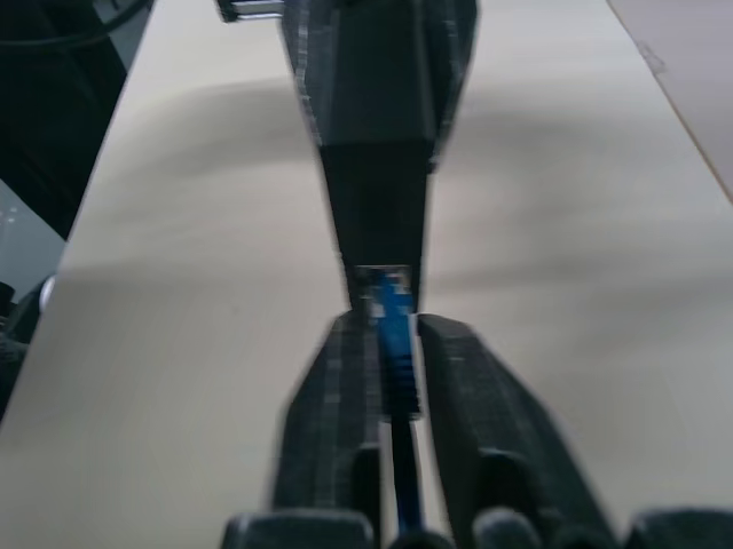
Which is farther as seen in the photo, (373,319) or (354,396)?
(373,319)

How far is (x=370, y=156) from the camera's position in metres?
0.075

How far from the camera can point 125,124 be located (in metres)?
0.318

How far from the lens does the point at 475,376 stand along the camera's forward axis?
0.072 meters

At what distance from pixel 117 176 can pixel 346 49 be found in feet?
0.854

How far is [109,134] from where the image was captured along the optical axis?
31.3 centimetres

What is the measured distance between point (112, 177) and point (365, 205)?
10.58 inches

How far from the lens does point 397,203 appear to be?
83 millimetres

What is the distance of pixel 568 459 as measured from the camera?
0.063 meters

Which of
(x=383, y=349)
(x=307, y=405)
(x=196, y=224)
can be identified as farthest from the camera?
(x=196, y=224)

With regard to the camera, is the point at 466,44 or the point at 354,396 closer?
the point at 354,396

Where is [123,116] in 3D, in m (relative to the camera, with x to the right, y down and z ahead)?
(-0.171, -0.114, 0.322)

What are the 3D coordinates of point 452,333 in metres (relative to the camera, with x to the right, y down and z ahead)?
(0.017, 0.011, 0.085)

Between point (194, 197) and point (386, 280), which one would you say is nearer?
point (386, 280)

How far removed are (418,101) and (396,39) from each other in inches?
0.57

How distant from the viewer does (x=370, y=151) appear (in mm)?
75

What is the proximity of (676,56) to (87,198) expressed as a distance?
1.333 ft

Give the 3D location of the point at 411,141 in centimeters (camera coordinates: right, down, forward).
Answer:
(0.8, -2.2, 7.6)

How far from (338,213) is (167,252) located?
0.657 feet

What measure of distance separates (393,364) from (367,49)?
2.35 inches

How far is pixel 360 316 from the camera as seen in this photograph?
9.3 cm

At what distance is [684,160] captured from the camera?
26.1cm

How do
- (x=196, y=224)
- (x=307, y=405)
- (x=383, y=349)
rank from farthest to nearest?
(x=196, y=224)
(x=383, y=349)
(x=307, y=405)
